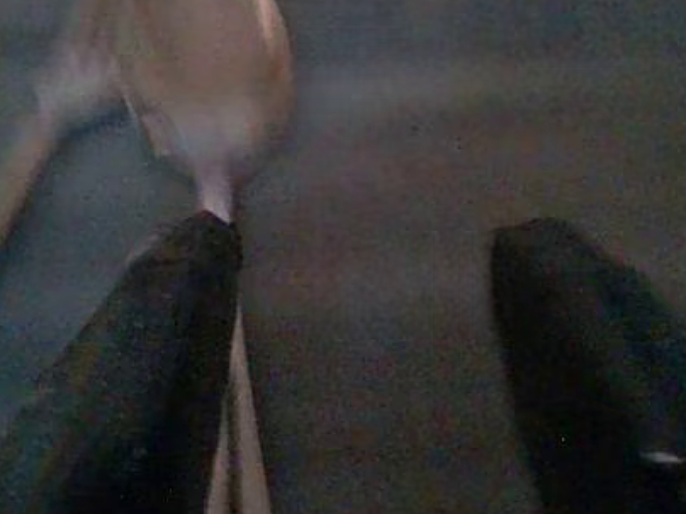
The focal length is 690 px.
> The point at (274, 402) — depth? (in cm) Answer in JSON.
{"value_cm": 11.5}
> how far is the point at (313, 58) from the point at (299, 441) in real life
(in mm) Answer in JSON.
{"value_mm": 88}
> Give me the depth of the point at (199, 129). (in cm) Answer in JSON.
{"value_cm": 14.5}
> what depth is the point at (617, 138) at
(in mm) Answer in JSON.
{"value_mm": 145}
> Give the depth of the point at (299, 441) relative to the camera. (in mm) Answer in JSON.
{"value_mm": 111}
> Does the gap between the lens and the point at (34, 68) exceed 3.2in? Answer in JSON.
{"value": true}
